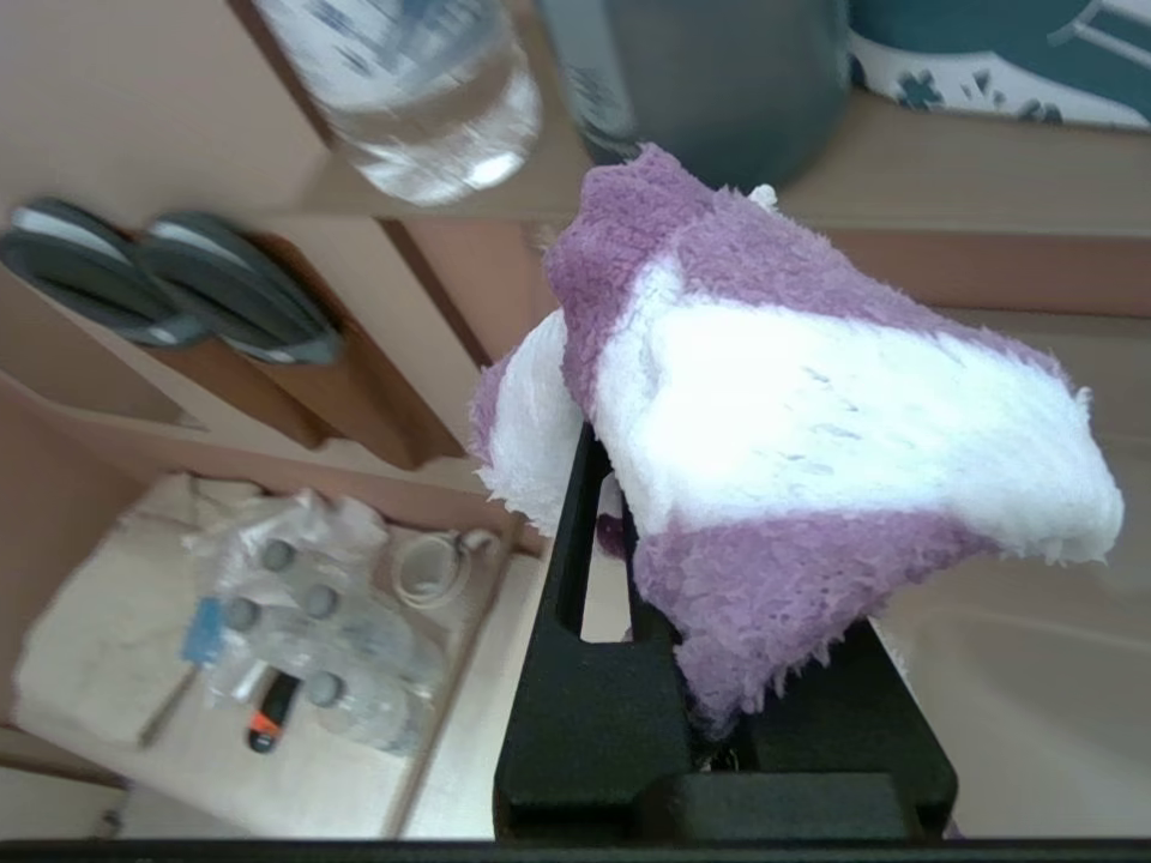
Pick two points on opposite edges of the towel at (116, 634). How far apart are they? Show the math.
Real size: about 33.0 cm
Endpoints: (78, 727), (183, 475)
Apparent size = sqrt((183 - 78)^2 + (727 - 475)^2) = 273 px
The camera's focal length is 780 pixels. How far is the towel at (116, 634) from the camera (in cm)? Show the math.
Distance = focal length * real size / apparent size = 780 * 33.0 / 273 = 94.3 cm
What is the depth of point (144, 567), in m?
0.970
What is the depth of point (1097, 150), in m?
0.186
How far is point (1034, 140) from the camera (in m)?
0.193
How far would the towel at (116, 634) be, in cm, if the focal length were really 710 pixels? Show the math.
Distance = focal length * real size / apparent size = 710 * 33.0 / 273 = 85.8 cm
